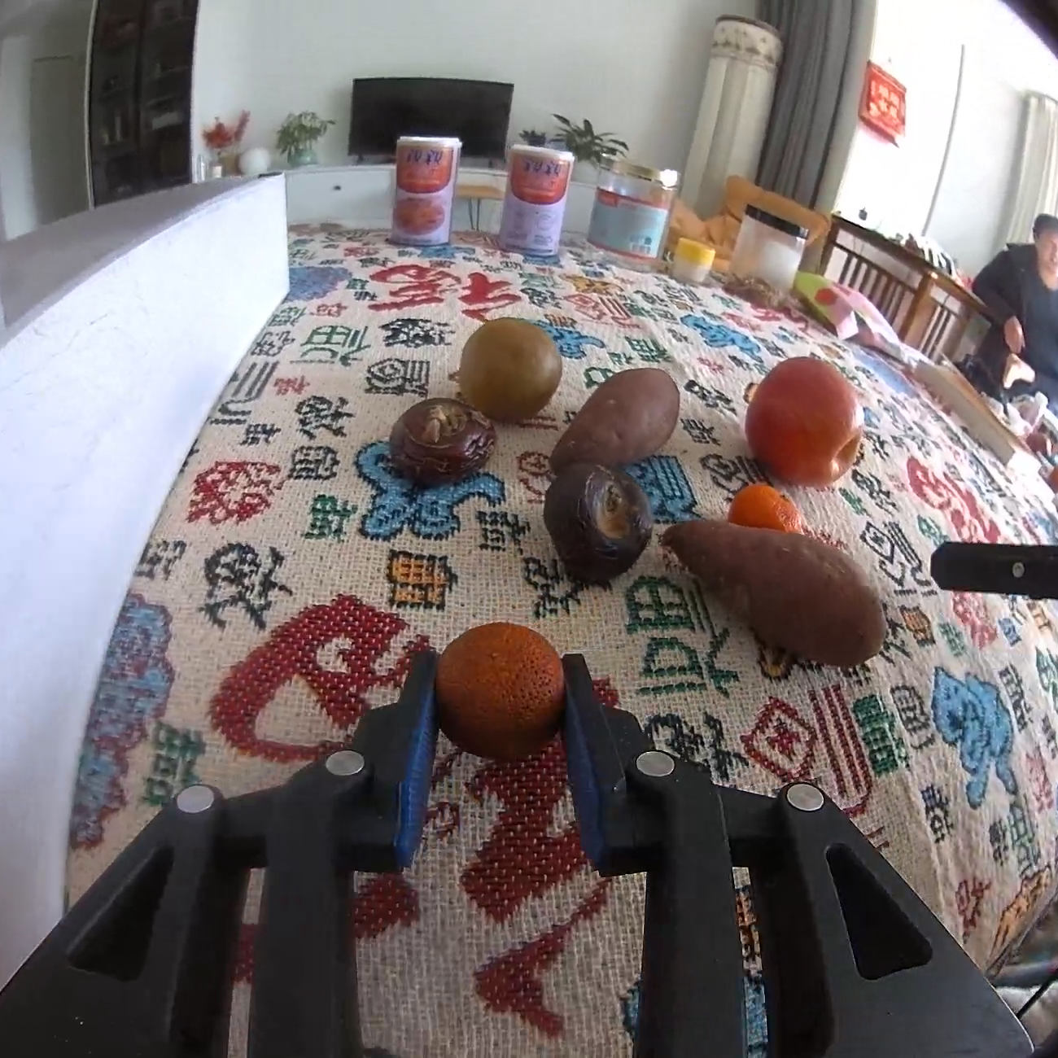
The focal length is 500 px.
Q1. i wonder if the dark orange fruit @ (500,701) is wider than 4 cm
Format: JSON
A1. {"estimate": false}

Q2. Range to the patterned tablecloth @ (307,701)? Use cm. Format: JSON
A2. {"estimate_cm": 13.0}

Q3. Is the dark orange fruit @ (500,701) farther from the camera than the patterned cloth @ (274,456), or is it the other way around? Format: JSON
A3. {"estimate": "patterned cloth"}

